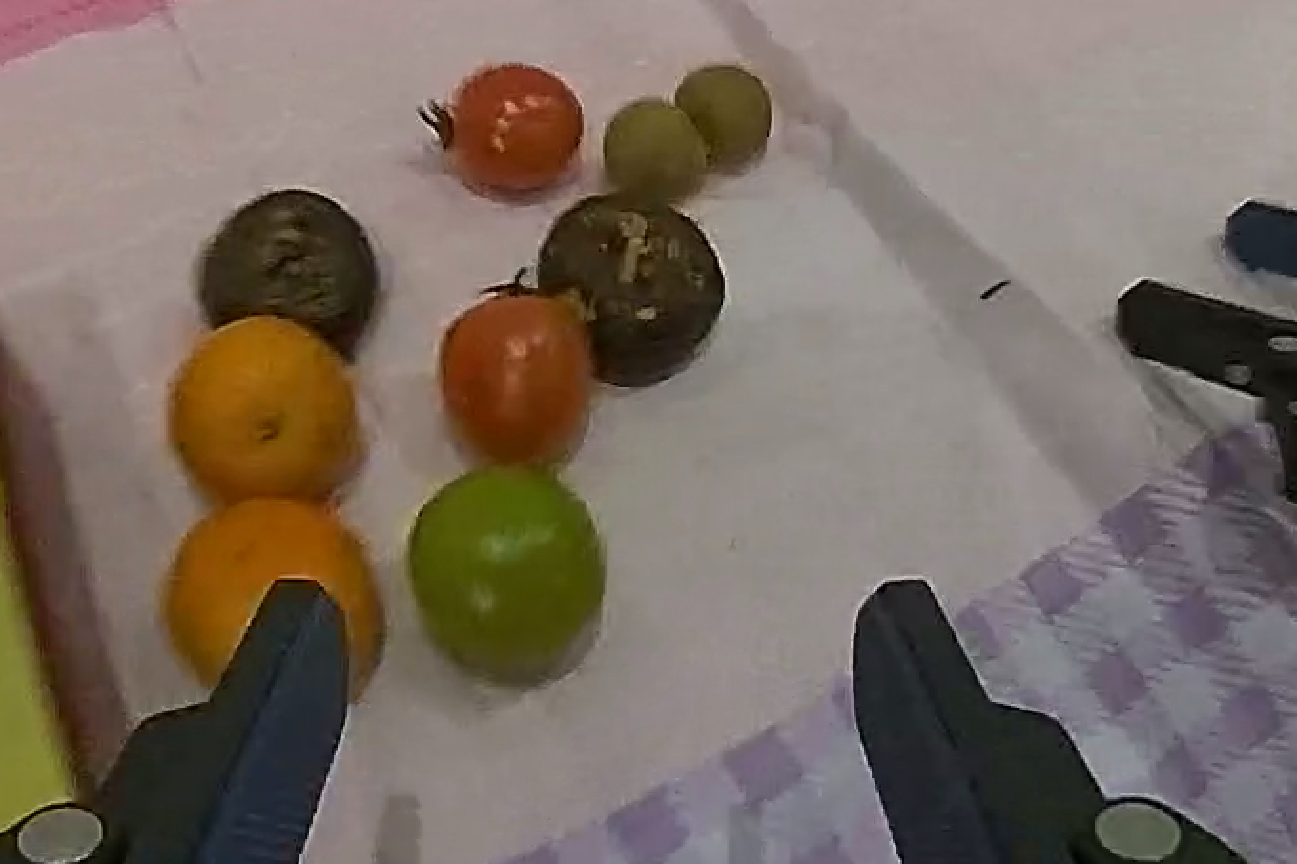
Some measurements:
### How wide should I open the fingers to get around the tomato near x=514, y=123?
a) 0.011m b) 0.054m c) 0.032m d) 0.019m
c

### What's the z-distance of the tomato near x=514, y=123 from the camera?
a) 0.269m b) 0.545m
a

### Jaw opening for the green fruit near x=502, y=561?
a) 0.063m b) 0.035m
b

### Judging by the image, how wide do you think the dark fruit near x=639, y=269 is?
a) 0.011m b) 0.032m c) 0.019m
b

